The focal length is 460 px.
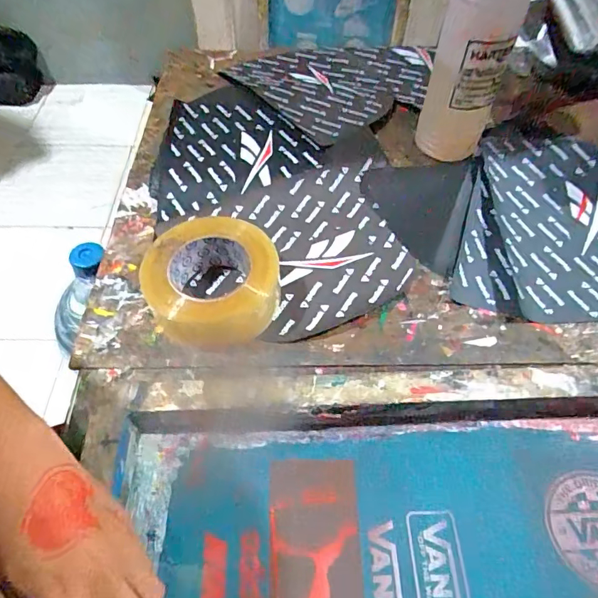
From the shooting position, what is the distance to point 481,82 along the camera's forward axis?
522 mm

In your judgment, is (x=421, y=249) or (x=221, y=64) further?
(x=221, y=64)

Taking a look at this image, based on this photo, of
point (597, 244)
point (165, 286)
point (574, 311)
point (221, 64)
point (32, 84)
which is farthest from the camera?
point (32, 84)

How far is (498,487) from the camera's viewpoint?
0.373 meters

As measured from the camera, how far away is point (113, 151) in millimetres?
1699

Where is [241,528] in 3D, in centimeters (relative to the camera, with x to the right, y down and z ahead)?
(-4.5, 18.1, 36.0)

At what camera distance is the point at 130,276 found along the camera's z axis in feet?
1.645

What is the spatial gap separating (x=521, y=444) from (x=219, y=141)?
1.634 ft

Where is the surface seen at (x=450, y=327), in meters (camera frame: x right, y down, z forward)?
(0.154, 0.029, 0.464)

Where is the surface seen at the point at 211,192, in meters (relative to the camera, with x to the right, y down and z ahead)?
(-0.107, -0.130, 0.560)

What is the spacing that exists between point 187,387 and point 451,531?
23.9 centimetres

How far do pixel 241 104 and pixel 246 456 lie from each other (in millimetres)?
496

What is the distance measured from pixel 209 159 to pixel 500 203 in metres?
0.366

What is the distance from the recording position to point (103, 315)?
1.556ft

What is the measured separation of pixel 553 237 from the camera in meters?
0.530

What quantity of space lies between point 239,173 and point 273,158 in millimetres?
50

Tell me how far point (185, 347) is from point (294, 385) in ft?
0.438

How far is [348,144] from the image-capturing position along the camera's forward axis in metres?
0.599

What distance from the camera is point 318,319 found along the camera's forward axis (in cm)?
47.0

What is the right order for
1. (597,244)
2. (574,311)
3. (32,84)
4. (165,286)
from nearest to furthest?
(165,286), (574,311), (597,244), (32,84)

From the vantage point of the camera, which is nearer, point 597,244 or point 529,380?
point 529,380

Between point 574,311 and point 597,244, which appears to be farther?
point 597,244

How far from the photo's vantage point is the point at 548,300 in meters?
0.484
